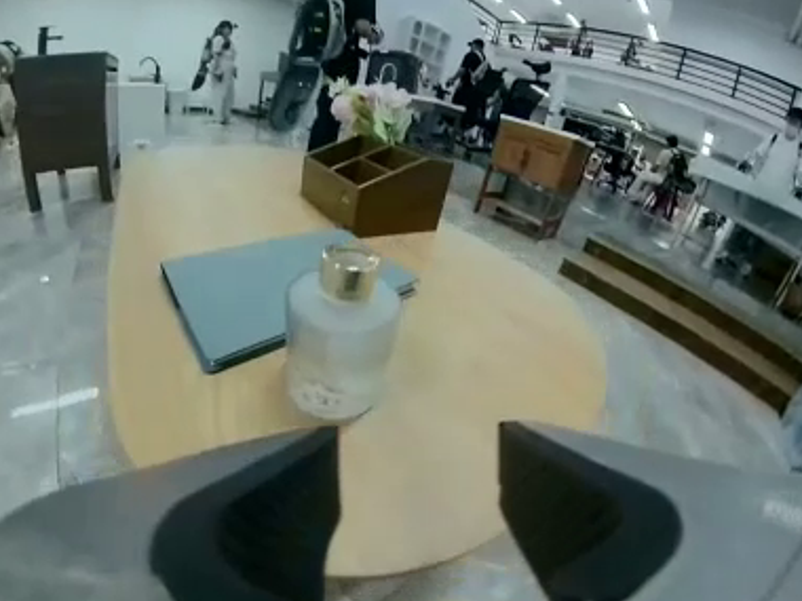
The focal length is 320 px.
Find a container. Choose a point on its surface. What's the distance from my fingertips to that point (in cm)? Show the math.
Where the fingertips would meet: pixel (431, 411), depth ≈ 11.0 cm
Container: pixel (338, 342), depth ≈ 15.6 cm
Forward = object depth − fingertip depth = 15.6 − 11.0 = 4.6 cm
Right of the fingertips ≈ -4.4 cm
Down from the fingertips ≈ -1.4 cm
Straight-line distance = √(forward² + right² + down²) = √(4.6² + (-4.4)² + (-1.4)²) = 6.5 cm
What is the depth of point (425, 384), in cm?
22.5
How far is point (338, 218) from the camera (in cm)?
42.9
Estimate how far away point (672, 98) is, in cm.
447.1
